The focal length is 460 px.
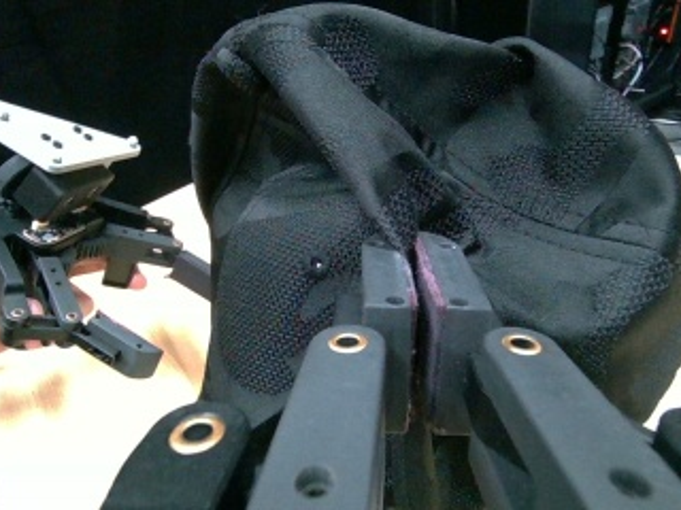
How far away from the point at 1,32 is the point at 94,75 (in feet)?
0.484

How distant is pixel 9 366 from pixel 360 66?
40.5cm

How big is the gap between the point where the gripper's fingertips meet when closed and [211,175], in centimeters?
8.7

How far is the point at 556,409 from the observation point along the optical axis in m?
0.055

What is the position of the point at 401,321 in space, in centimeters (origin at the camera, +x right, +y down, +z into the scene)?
(1.1, 1.2, 7.9)

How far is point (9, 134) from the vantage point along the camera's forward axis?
0.790 feet

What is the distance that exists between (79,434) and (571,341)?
34.1 cm

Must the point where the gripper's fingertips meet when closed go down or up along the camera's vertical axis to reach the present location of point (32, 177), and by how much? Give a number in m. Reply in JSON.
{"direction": "up", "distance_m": 0.047}

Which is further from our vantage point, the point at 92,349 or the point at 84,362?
the point at 84,362

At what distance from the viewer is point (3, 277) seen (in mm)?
243

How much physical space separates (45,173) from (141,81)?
2.712ft

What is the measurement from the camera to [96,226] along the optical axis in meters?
0.293

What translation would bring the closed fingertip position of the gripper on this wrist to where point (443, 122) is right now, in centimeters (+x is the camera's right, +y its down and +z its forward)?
(1.5, -4.7, 2.6)

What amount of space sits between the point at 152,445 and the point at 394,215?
0.233 feet

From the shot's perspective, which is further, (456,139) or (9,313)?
(9,313)

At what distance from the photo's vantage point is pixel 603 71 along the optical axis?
1626 millimetres

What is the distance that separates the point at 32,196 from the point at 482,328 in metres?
0.265

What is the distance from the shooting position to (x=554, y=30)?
144.6cm

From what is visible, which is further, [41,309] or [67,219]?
[67,219]

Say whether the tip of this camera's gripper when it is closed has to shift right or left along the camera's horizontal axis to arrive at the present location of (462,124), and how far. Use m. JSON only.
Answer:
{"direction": "right", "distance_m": 0.021}

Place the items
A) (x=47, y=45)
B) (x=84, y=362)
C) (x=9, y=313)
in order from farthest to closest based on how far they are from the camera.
(x=47, y=45) → (x=84, y=362) → (x=9, y=313)

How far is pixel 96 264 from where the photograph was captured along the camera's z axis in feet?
1.019

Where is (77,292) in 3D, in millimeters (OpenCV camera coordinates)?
(-144, 21, 262)

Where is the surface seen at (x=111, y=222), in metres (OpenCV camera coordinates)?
(-0.146, -0.021, 0.306)

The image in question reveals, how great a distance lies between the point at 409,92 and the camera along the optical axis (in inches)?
5.26

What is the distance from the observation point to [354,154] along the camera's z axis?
109 mm

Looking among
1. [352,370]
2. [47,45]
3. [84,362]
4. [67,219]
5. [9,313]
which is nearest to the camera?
[352,370]
